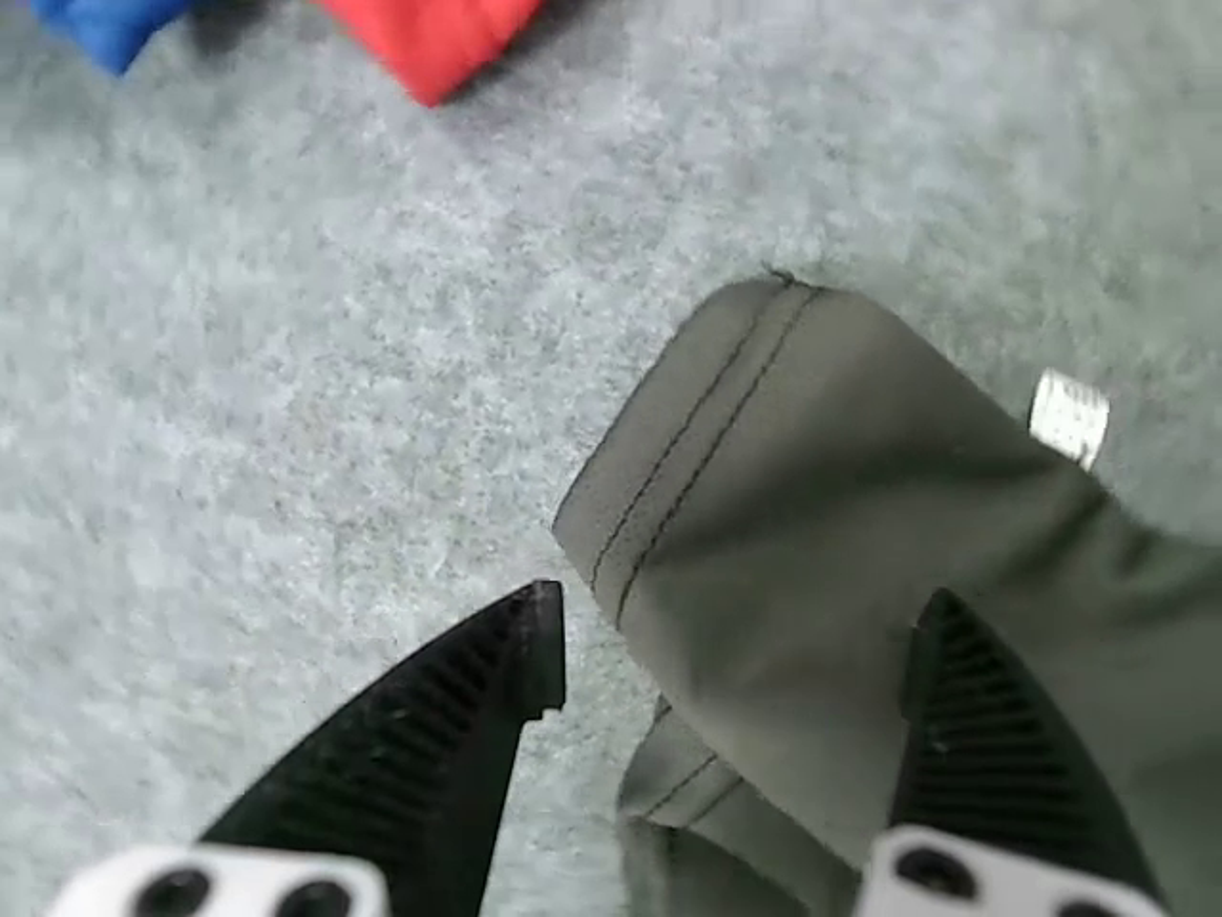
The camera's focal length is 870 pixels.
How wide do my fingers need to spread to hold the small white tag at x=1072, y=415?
Measured across, the small white tag at x=1072, y=415 comes to 0.015 m.

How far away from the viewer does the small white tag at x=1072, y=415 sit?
The distance between the lens and the small white tag at x=1072, y=415 is 0.159 m.

